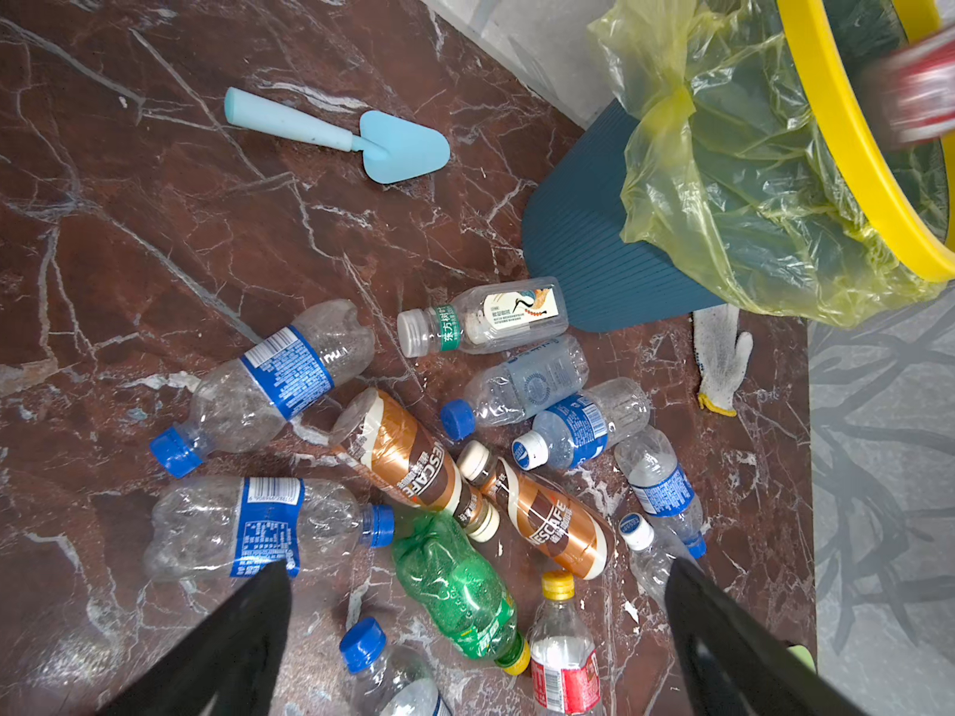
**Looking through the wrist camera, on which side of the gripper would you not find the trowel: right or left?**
right

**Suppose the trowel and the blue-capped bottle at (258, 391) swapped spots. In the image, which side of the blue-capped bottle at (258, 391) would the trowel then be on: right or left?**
left

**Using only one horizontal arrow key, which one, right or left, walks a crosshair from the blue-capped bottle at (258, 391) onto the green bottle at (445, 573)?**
right

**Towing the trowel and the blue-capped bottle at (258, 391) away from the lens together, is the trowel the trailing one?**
no

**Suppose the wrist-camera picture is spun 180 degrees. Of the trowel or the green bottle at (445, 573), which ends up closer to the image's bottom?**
the trowel

